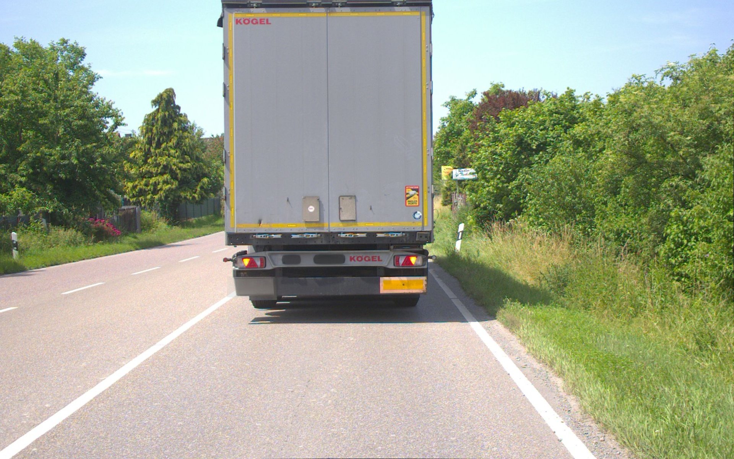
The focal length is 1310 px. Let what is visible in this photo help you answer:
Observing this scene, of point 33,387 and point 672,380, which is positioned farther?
point 33,387

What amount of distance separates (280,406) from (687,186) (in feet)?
41.2

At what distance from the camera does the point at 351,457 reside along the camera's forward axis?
7.78 meters

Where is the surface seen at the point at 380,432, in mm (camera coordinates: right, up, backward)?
(102, -1361, -8638)

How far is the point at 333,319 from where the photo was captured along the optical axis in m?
16.9

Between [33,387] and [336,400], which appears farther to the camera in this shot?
[33,387]

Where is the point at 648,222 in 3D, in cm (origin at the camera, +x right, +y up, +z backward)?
(533, 4, -2462)

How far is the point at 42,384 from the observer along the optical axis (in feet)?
36.0

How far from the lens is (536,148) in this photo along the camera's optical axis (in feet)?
116

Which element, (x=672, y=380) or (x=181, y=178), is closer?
(x=672, y=380)

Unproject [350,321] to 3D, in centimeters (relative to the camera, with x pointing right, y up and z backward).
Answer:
(-17, -119, -1627)

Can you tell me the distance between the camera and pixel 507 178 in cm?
3618

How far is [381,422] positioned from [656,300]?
418 inches

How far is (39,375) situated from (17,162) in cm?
3724

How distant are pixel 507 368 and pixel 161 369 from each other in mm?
3131

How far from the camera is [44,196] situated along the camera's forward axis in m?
44.4

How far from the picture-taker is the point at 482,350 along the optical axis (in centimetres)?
1330

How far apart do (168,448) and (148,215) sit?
5733 cm

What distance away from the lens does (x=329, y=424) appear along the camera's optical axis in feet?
29.2

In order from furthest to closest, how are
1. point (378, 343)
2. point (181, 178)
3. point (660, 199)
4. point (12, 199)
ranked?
point (181, 178) > point (12, 199) > point (660, 199) > point (378, 343)

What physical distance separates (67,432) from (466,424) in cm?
270

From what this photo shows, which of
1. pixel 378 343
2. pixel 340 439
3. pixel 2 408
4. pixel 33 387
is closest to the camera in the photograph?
pixel 340 439

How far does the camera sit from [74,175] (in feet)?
154
